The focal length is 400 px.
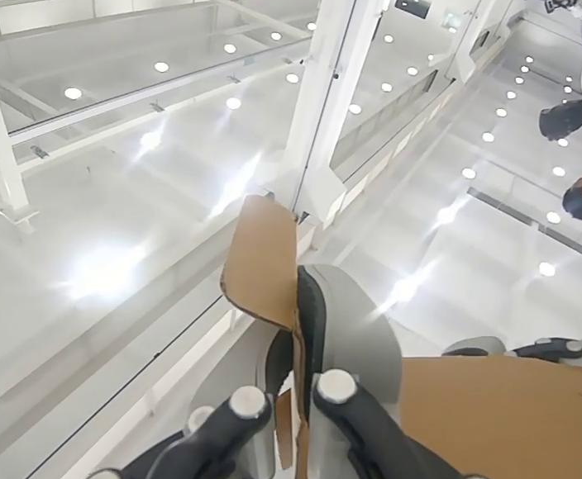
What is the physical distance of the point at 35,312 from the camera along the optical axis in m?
3.71

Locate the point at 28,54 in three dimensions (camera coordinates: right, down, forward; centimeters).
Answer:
(-306.0, -219.6, 463.0)

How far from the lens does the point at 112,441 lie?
3.33 meters

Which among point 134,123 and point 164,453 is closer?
point 164,453

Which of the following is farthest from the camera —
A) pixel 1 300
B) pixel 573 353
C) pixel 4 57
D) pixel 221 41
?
pixel 221 41

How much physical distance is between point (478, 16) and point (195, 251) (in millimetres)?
5514

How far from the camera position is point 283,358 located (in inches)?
4.32

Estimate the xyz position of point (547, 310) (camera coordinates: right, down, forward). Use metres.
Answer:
(2.941, 0.783, 4.420)

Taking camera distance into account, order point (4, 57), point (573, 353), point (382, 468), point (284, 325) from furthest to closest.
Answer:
point (4, 57)
point (573, 353)
point (284, 325)
point (382, 468)

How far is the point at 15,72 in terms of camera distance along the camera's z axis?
4.45m

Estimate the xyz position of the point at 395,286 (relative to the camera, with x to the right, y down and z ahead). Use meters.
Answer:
(1.290, 0.533, 4.702)

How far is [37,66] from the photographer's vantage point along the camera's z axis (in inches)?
182.08

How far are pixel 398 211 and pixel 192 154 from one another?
2811 mm

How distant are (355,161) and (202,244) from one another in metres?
2.60

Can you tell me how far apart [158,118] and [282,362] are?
541.9cm

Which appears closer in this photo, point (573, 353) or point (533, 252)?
point (573, 353)

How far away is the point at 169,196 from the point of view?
15.625 feet

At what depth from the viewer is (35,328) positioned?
3663 mm

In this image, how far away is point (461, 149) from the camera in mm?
6259

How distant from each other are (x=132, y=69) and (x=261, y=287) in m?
5.96

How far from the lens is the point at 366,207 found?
5543 millimetres

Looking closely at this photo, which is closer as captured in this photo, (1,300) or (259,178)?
(1,300)

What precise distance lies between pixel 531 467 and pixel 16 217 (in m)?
4.55
